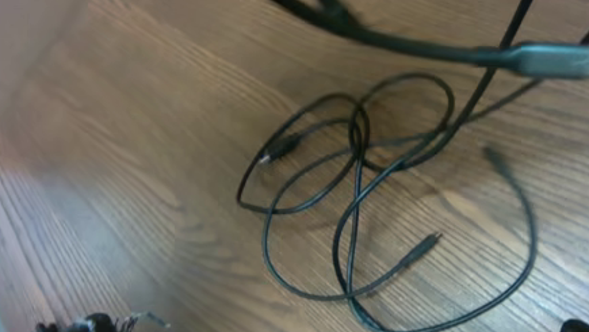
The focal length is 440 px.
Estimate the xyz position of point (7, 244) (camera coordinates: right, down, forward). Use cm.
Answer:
(-39.4, 10.9, 64.8)

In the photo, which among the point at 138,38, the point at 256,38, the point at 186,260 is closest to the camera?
the point at 186,260

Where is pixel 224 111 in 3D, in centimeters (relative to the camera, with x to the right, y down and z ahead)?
(-8.0, -6.3, 52.7)

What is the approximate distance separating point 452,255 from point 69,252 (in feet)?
1.541

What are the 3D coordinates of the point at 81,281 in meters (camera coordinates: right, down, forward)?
(-0.249, 0.137, 0.545)

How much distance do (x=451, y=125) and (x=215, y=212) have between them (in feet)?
0.846

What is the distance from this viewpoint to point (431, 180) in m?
0.370

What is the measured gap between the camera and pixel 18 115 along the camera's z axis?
75.9cm

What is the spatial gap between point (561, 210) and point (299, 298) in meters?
0.230

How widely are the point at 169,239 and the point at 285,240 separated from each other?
14.7 cm

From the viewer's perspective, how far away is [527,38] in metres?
0.372

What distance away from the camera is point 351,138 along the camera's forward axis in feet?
1.396

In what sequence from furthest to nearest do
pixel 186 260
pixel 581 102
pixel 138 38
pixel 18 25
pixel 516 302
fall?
pixel 18 25
pixel 138 38
pixel 186 260
pixel 581 102
pixel 516 302

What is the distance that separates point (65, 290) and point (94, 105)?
26.0 cm

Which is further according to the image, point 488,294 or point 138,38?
point 138,38

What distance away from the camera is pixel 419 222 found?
14.27 inches

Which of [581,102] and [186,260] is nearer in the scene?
[581,102]

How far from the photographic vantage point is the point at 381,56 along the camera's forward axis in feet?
1.457

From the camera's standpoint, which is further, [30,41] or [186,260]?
[30,41]

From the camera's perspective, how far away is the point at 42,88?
2.469 feet

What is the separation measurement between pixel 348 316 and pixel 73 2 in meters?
0.722

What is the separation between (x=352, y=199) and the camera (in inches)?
15.83

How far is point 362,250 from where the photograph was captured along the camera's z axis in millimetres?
380
